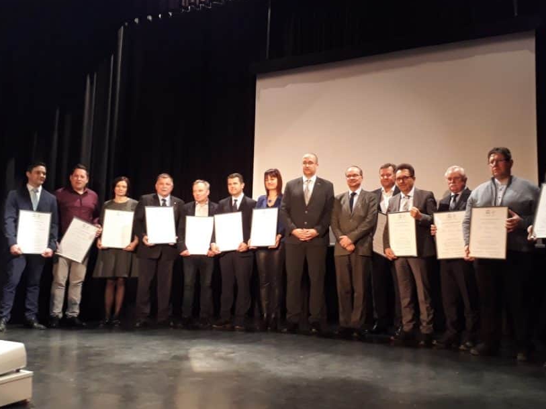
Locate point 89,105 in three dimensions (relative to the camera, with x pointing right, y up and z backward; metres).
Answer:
(-2.24, 1.22, -6.46)

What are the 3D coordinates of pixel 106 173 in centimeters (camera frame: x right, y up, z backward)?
(-206, 38, -653)

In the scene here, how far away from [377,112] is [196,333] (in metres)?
2.95

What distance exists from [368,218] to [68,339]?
2755 millimetres

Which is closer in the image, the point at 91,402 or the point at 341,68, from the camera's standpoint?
the point at 91,402

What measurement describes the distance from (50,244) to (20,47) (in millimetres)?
2257

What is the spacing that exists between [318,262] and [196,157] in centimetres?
290

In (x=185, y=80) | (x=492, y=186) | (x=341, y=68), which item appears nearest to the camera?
(x=492, y=186)

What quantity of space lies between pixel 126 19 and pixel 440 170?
13.2ft

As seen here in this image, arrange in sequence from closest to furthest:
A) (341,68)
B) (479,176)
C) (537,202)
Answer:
(537,202)
(479,176)
(341,68)

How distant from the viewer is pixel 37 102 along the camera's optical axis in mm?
6007

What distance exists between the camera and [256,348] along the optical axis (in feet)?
13.1

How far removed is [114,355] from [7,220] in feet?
7.58

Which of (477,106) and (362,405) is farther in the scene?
(477,106)

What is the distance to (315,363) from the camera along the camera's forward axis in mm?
3446

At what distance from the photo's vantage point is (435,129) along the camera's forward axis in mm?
5139

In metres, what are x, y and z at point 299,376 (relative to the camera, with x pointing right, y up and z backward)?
(0.16, -1.01, -3.03)

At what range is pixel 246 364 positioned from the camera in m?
3.37

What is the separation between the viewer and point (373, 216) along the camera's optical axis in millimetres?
4616

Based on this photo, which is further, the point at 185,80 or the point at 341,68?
the point at 185,80

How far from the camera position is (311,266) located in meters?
4.80

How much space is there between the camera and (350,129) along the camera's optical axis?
5701 millimetres

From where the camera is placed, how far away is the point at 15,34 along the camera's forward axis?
19.0ft
